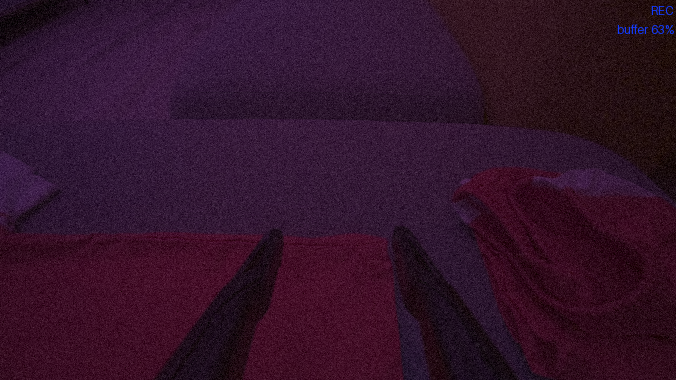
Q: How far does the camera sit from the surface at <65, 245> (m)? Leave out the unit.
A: 0.174
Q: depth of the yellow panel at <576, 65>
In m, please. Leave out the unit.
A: 0.370
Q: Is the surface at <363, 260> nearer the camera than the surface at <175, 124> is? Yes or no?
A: yes
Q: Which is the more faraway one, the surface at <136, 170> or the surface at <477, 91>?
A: surface at <477, 91>
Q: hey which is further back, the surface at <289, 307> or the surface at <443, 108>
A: surface at <443, 108>
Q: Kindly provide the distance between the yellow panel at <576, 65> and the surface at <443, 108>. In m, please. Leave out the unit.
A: 0.173
